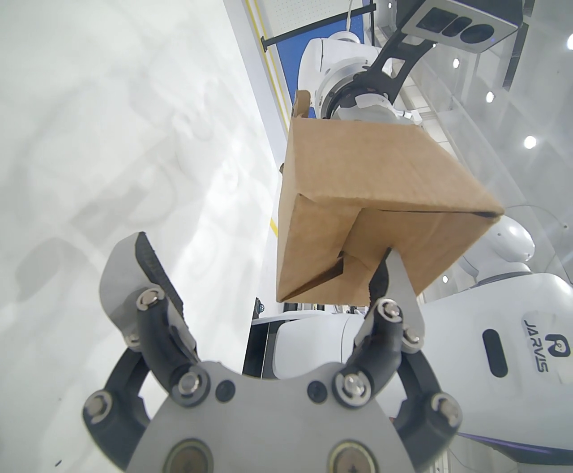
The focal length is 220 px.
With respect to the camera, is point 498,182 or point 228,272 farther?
point 498,182

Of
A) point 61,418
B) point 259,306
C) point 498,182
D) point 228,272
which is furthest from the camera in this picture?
point 498,182

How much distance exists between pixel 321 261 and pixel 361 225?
0.03 metres

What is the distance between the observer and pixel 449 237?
0.09 metres

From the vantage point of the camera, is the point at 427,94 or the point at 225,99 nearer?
the point at 225,99

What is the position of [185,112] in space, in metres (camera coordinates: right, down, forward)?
(-0.114, -0.163, 0.268)

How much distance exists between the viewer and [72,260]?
14.6cm

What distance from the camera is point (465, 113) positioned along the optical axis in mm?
3832

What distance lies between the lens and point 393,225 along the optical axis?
8.5 centimetres

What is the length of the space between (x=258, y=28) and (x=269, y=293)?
8.814 feet

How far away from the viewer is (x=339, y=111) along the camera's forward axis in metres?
0.18

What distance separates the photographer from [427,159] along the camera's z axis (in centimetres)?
9.6

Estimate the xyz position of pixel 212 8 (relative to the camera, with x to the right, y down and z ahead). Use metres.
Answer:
(-0.102, -0.384, 0.329)

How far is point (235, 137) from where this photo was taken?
0.40 meters

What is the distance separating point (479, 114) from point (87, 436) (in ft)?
18.69

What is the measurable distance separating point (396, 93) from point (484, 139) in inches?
203.70

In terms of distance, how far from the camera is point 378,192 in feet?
0.25

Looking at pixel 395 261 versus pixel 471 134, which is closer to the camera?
pixel 395 261

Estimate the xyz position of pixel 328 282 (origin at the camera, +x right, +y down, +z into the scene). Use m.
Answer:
(0.030, 0.024, 0.118)

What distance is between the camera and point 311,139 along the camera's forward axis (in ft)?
0.34

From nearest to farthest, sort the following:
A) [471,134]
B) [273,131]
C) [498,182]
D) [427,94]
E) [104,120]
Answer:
[104,120] < [273,131] < [498,182] < [471,134] < [427,94]

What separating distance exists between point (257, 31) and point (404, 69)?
2796 millimetres

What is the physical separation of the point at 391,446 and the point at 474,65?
19.589ft
